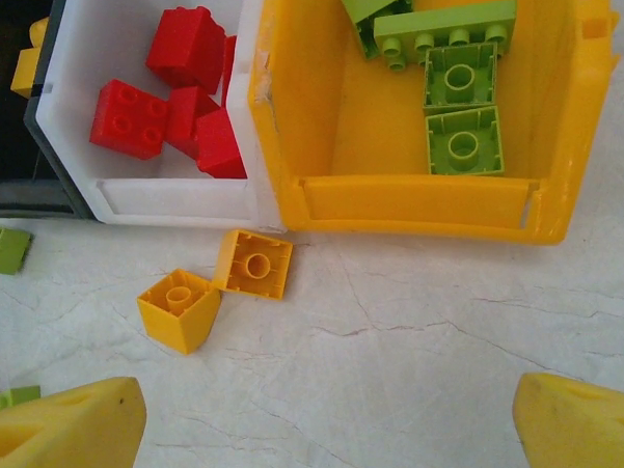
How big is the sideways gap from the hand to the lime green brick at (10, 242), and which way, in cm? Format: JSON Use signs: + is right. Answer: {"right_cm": -22.0}
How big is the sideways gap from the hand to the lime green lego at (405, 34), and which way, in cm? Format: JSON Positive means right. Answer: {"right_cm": 3.8}
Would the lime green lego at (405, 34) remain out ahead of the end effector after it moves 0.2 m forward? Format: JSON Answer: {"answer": false}
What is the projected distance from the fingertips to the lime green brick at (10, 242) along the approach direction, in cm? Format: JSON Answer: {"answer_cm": 18.6}
